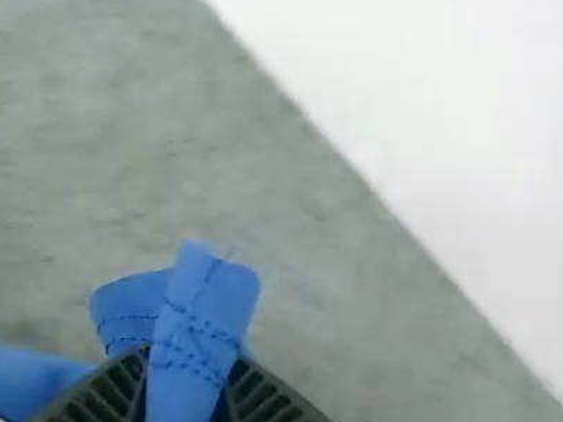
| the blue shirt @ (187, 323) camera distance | 12 cm. |
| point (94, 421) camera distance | 10 cm. |
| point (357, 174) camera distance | 41 cm. |
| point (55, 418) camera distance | 10 cm. |
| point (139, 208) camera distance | 33 cm. |
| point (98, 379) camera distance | 11 cm. |
